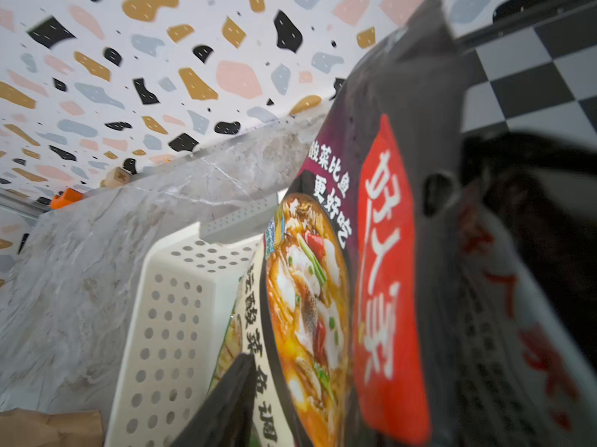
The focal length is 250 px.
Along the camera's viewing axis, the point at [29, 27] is 31 cm out.
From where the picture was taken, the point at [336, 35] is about 29 cm away.
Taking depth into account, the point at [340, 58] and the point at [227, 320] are 32 cm apart.
